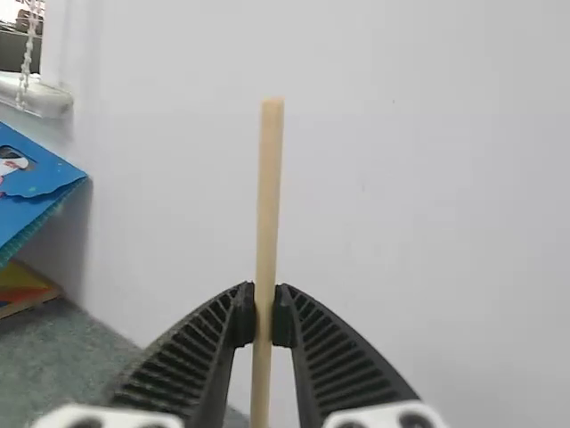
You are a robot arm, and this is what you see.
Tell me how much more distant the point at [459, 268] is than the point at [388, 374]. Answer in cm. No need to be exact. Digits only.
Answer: 22
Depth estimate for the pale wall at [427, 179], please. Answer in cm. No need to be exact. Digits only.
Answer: 31
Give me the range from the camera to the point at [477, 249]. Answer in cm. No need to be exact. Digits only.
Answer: 30
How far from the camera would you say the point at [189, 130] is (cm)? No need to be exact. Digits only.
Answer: 39
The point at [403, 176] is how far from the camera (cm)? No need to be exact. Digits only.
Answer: 31
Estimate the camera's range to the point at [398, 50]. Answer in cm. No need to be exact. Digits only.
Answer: 30
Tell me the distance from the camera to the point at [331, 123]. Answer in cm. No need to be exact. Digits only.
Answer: 33
